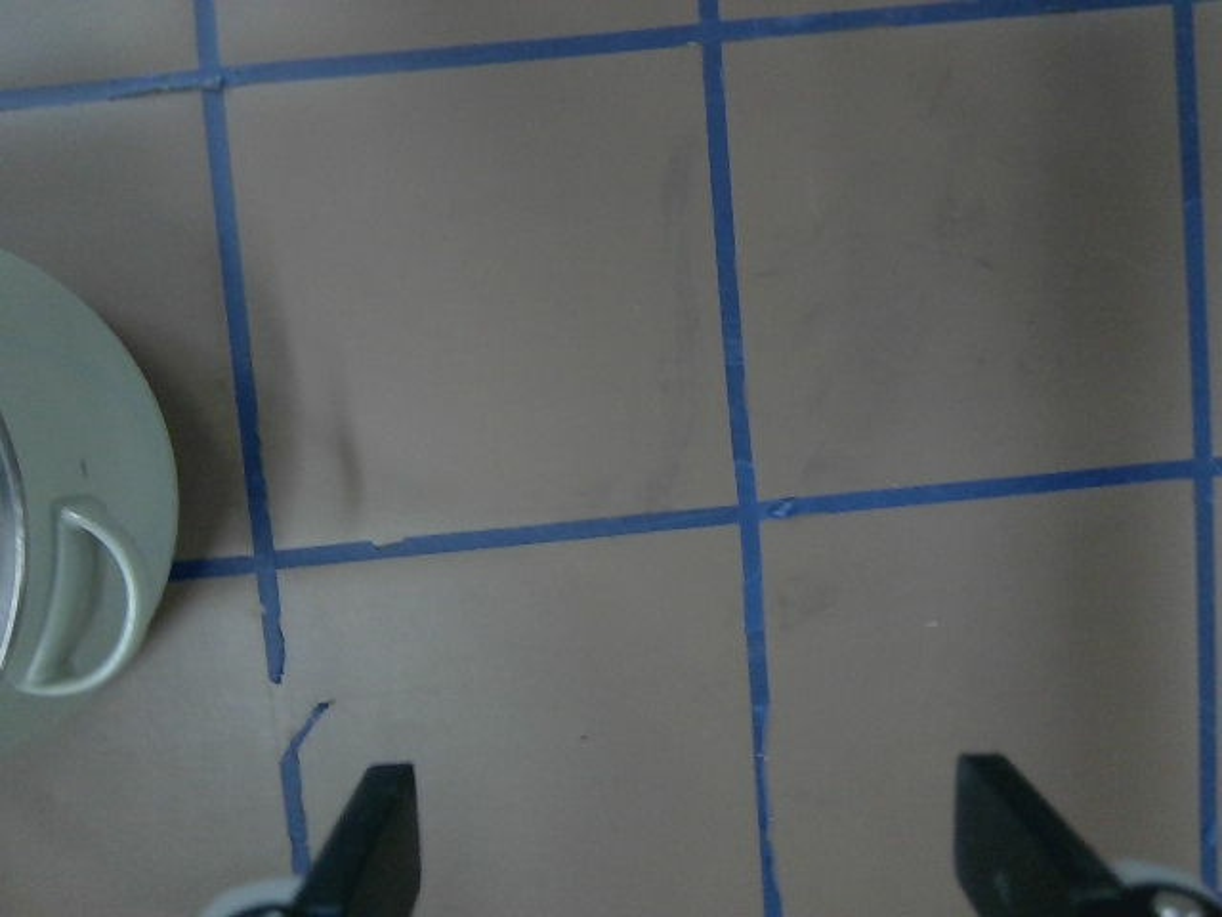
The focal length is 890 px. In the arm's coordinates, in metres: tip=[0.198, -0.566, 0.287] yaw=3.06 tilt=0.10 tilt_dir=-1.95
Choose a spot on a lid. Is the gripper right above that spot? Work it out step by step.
Lid: pixel (10, 476)
Spot straight below the gripper: (627, 569)
Error right in the picture ≈ -0.214 m
Error up in the picture ≈ 0.056 m
Picture right, in the arm's axes = (cos(yaw), sin(yaw)) = (cos(3.06), sin(3.06)) = (-0.997, 0.082)
Picture up, in the arm's axes = (-sin(yaw), cos(yaw)) = (-0.082, -0.997)
Move = error right * picture right + error up * picture up = -0.214 * (-0.997, 0.082) + 0.056 * (-0.082, -0.997) = (0.209, -0.073) m
Goal = tip + move = (0.198, -0.566) + (0.209, -0.073) = (0.407, -0.639) m
Distance to move = sqrt(0.209^2 + (-0.073)^2) = 0.221 m
Lined up (within 0.02 m)? 0.221 >= 0.02, so no
